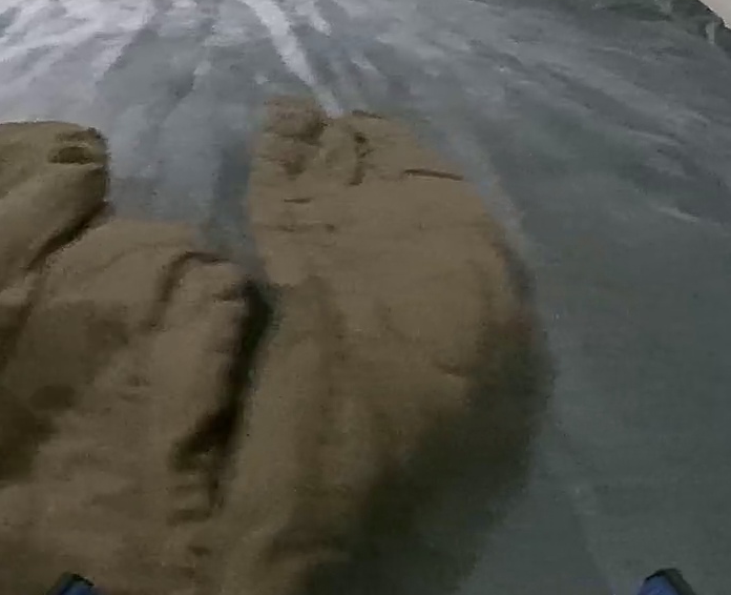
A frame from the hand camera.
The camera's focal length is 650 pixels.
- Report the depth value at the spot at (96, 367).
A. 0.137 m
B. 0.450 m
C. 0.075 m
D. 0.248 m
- D
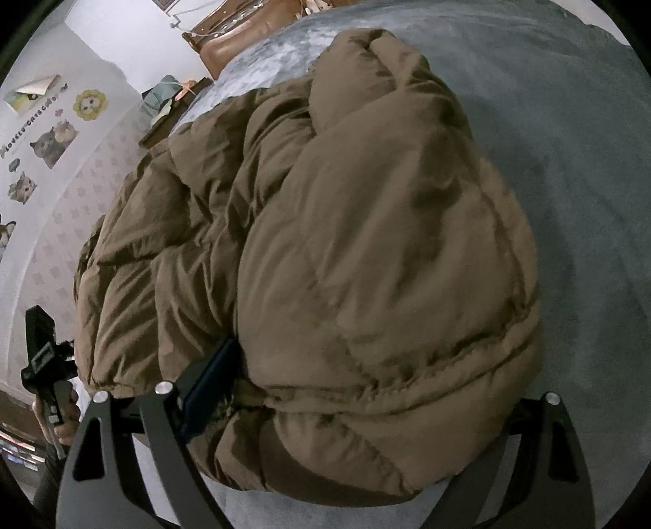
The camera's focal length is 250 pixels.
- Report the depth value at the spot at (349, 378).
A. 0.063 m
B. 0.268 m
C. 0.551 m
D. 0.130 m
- A
